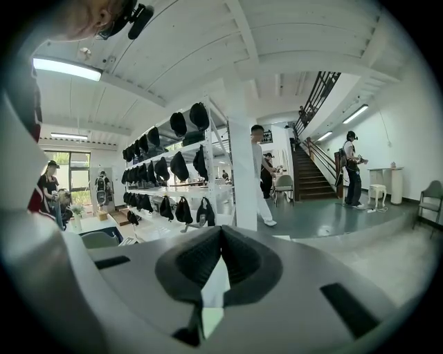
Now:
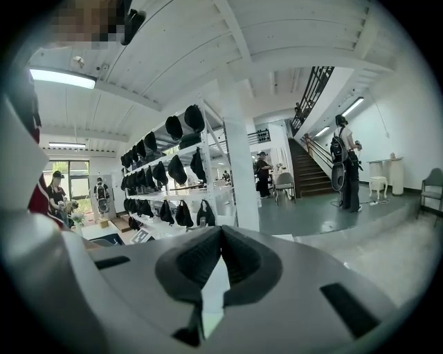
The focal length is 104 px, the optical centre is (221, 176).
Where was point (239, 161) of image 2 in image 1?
[240, 161]
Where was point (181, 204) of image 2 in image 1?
[181, 200]
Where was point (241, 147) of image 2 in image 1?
[243, 147]
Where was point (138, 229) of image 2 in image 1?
[137, 223]
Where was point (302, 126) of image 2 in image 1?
[305, 130]
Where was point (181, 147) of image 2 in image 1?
[183, 144]
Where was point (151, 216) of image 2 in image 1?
[151, 210]
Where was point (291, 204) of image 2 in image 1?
[290, 206]
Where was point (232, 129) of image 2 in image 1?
[235, 129]
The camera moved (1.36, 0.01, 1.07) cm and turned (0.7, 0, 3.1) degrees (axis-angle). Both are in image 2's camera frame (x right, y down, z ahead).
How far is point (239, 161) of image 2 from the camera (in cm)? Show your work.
Same point in image 1: (240, 161)
Lens distortion: small
Corrected for the turn = (240, 161) rotated by (-0.7, 0, -3.1) degrees = (239, 161)
Shift in x = 239 − 239 = 0 px, too small to triangulate
Depth ≈ 115.0 cm
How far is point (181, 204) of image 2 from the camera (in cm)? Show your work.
Same point in image 1: (181, 200)
Lens distortion: small
Corrected for the turn = (181, 200) rotated by (-0.7, 0, -3.1) degrees = (182, 203)
Shift in x = 182 − 181 = 1 px, too small to triangulate
Depth ≈ 88.4 cm
